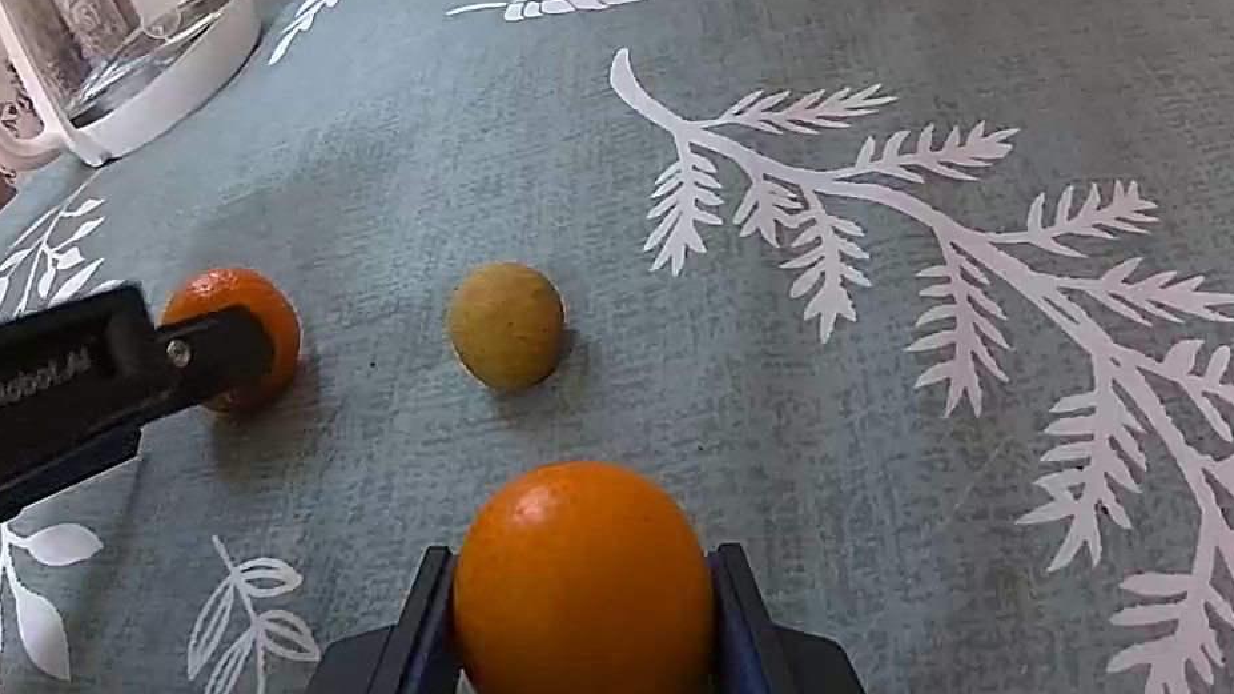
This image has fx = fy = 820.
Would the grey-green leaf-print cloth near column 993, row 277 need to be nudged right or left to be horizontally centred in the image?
Left.
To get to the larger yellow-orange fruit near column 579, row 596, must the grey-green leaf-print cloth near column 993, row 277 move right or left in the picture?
Left.
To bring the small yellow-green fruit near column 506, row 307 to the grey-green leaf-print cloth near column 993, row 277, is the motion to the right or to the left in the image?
Right.
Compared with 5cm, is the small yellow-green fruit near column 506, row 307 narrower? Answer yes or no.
Yes.
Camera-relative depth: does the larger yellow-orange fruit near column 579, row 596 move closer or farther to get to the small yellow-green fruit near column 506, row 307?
Farther.
